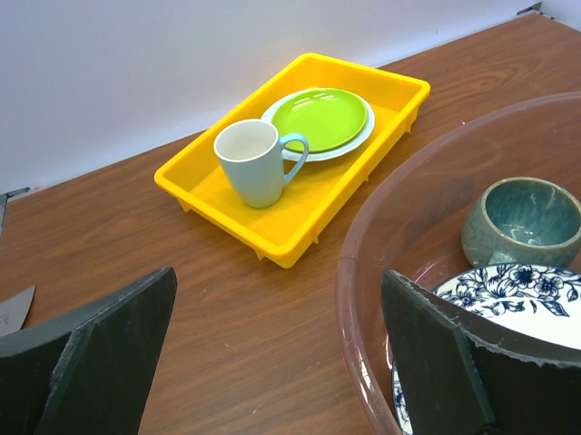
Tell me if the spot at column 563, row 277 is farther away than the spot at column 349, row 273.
yes
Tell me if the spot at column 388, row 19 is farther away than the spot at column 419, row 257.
yes
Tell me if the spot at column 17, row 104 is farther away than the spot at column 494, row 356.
yes
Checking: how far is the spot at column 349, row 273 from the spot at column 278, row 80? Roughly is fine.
roughly 45 cm
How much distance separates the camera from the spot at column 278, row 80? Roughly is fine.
roughly 60 cm
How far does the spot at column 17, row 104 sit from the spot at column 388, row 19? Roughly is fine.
roughly 65 cm
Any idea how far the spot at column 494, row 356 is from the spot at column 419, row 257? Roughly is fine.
roughly 36 cm
